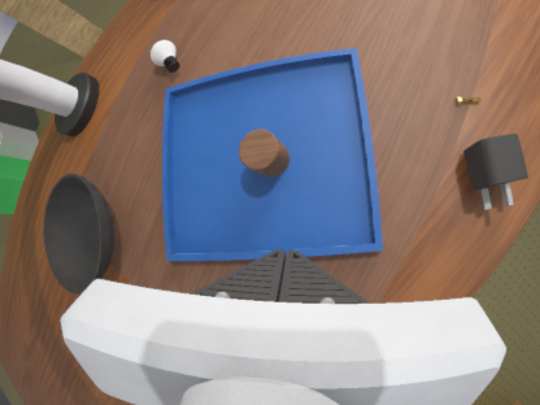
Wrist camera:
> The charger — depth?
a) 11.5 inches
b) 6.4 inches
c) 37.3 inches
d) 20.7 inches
b) 6.4 inches
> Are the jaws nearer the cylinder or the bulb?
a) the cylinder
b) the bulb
a) the cylinder
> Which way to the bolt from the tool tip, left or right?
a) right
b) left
a) right
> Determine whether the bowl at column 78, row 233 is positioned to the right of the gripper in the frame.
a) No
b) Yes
a) No
